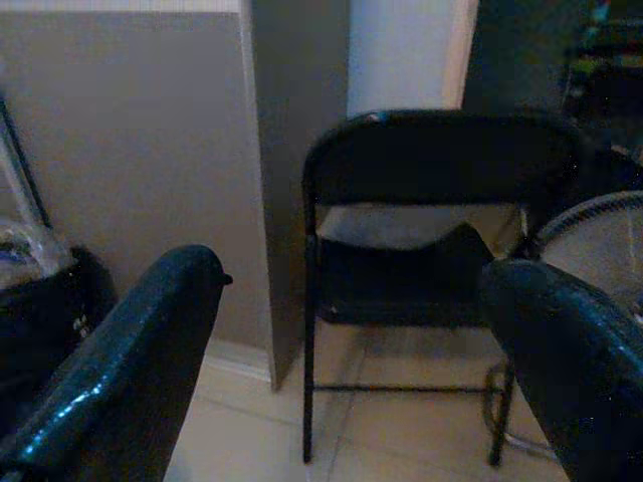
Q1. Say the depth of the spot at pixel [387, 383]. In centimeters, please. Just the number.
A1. 102.4

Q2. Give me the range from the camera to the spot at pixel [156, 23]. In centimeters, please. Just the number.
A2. 68.6

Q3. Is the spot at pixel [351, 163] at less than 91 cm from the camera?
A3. yes

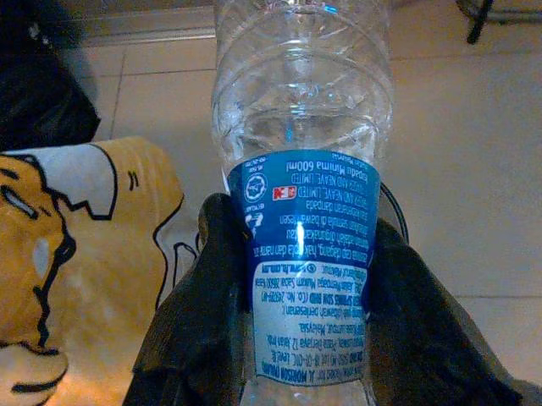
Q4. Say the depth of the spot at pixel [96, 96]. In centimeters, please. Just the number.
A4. 84.3

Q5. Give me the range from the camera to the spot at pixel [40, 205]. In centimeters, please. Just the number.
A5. 24.7

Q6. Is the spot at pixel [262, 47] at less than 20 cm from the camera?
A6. yes

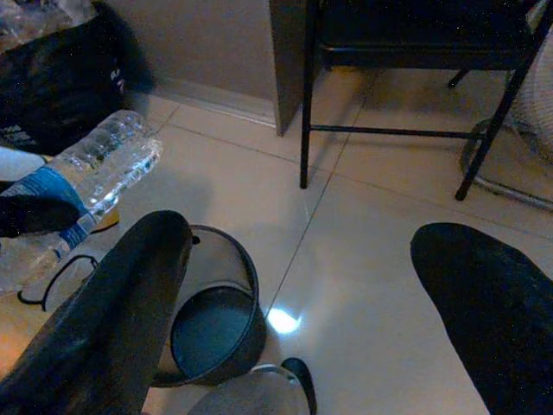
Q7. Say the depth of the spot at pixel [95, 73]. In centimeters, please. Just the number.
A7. 91.2

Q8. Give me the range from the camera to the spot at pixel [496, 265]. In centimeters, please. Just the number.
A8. 7.0

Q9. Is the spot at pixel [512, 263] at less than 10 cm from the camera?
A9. yes

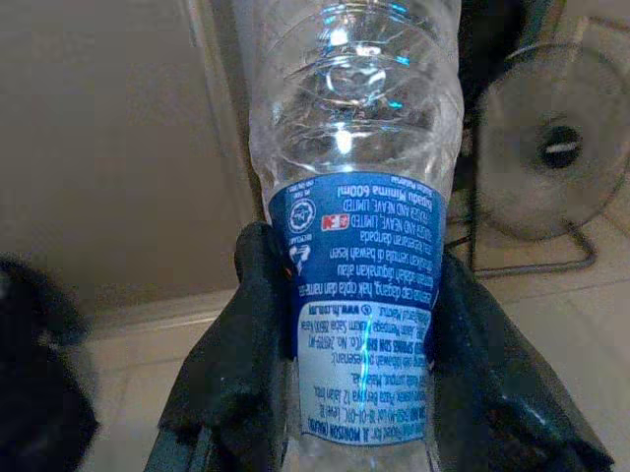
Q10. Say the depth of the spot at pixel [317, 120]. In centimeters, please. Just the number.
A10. 8.4

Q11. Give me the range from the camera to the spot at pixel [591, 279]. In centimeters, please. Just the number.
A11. 103.1

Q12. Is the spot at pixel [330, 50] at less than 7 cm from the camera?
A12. no

